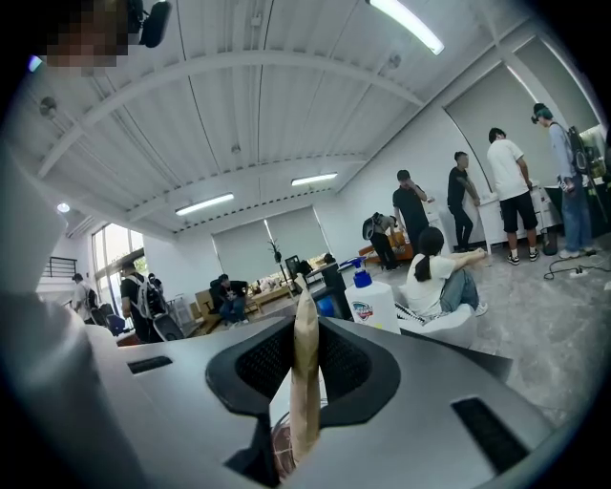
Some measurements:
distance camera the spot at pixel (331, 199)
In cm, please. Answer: Somewhere near 508.1cm.
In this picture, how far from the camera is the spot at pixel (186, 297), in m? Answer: Approximately 3.266m.
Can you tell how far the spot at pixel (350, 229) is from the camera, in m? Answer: About 5.103m.
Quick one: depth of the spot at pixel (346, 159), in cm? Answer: It's 310.6cm away.
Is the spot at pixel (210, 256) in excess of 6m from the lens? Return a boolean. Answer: false
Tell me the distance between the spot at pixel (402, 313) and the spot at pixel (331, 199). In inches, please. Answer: That's roughly 189.7in.
